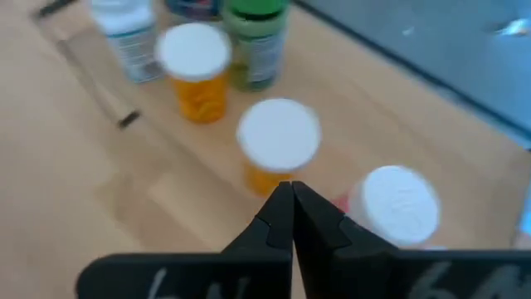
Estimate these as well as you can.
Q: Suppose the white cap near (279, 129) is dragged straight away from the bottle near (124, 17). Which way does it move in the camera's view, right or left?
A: right
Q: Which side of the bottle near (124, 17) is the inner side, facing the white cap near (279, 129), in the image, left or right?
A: right
